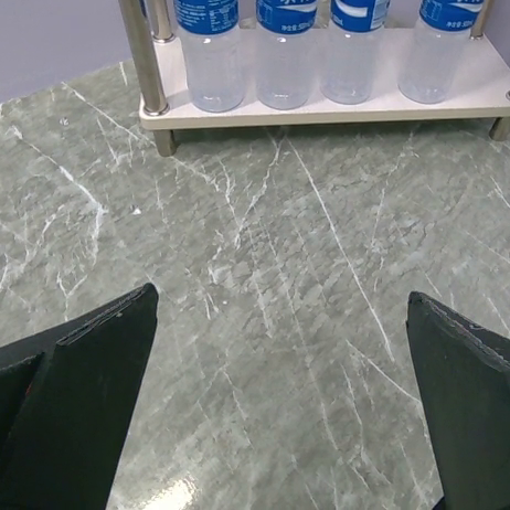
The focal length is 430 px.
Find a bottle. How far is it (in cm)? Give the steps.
Position in the image: (205, 2)
Edges: (182, 47), (239, 42)
Span in pixels = √((239 − 182)² + (47 − 42)²) = 57 px
Real span ≈ 5.9 cm
Distance = focal length × real span ÷ span in pixels = 430 × 5.9 ÷ 57 = 44.5 cm
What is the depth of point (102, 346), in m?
0.108
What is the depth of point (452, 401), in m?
0.106
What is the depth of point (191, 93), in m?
0.504
